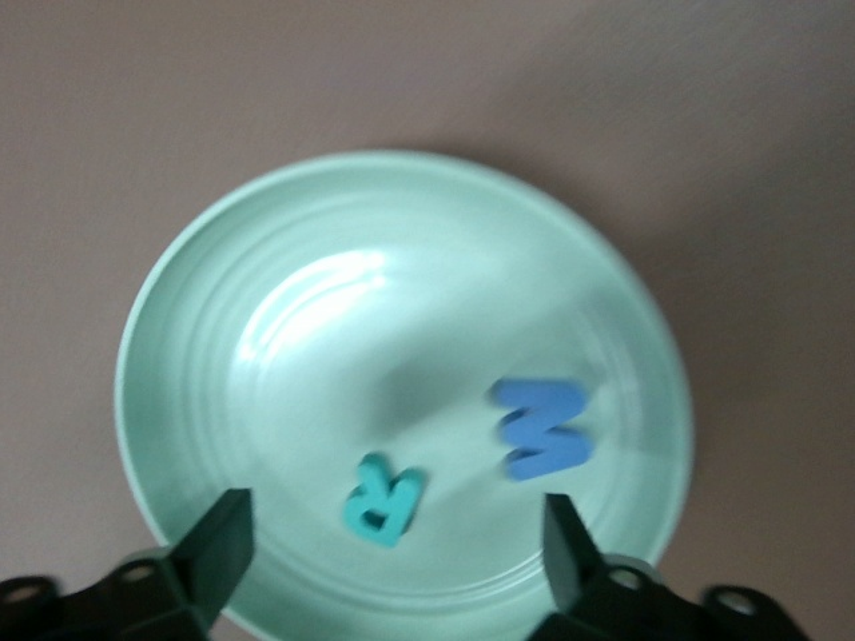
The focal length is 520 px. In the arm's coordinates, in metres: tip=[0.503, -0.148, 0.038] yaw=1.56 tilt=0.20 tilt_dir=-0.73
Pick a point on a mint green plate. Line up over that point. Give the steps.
Mint green plate: at (201, 295)
Where the gripper would land: (418, 462)
Offset right in the picture: about -0.077 m
Offset up in the picture: about 0.067 m
Picture right, in the arm's axes = (cos(yaw), sin(yaw)) = (cos(1.56), sin(1.56)) = (0.011, 1.000)
Picture up, in the arm's axes = (-sin(yaw), cos(yaw)) = (-1.000, 0.011)
Move = offset right * picture right + offset up * picture up = -0.077 * (0.011, 1.000) + 0.067 * (-1.000, 0.011) = (-0.068, -0.076) m
Target = tip + move = (0.503, -0.148) + (-0.068, -0.076) = (0.435, -0.224) m
Length of the move = sqrt((-0.068)^2 + (-0.076)^2) = 0.102 m
Lined up before the move (within 0.02 m)? 0.102 >= 0.02, so no
